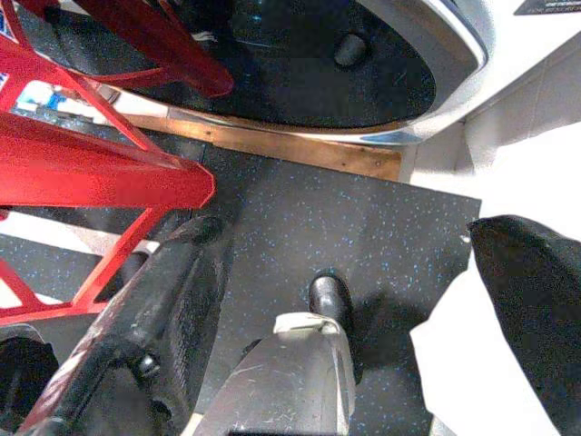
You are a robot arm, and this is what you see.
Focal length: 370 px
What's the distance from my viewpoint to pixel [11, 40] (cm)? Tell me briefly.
Roughly 45.5 centimeters from the viewpoint.
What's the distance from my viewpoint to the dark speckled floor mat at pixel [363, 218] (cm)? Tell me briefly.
Roughly 62.5 centimeters from the viewpoint.
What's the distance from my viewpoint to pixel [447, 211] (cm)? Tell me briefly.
Roughly 61.0 centimeters from the viewpoint.
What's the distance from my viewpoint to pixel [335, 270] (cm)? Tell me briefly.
Roughly 63.0 centimeters from the viewpoint.
